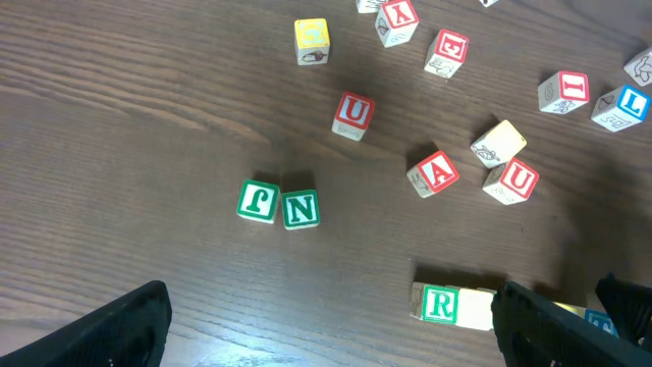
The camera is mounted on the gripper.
In image terms, the vertical direction the yellow-topped cube @ 311,36 must move to reach the green-edged cube @ 433,299 is down.
Left/right direction to push the green-edged cube @ 433,299 to the yellow-topped cube @ 311,36: left.
The green-faced cube @ 259,195, compared to the green-edged cube @ 433,299, appears on the left side in the image.
Along the image's vertical axis, the green-faced cube @ 259,195 is displaced from the yellow-topped cube @ 311,36 in this direction: down.
